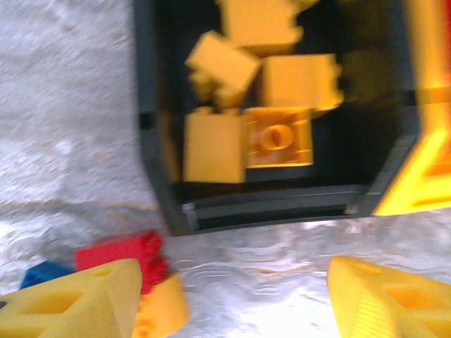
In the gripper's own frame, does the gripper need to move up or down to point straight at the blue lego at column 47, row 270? down
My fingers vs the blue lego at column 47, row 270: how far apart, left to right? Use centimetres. left: 11.3 cm
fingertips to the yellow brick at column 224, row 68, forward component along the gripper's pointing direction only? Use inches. approximately 3.3 in
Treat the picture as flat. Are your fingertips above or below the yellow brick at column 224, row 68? below
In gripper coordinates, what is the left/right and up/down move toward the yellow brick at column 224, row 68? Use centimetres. left: 0.5 cm / up: 5.7 cm
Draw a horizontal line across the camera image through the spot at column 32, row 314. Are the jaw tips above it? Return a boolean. true
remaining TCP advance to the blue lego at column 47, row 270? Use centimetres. approximately 5.4 cm
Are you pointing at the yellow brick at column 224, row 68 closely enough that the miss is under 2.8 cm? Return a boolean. false
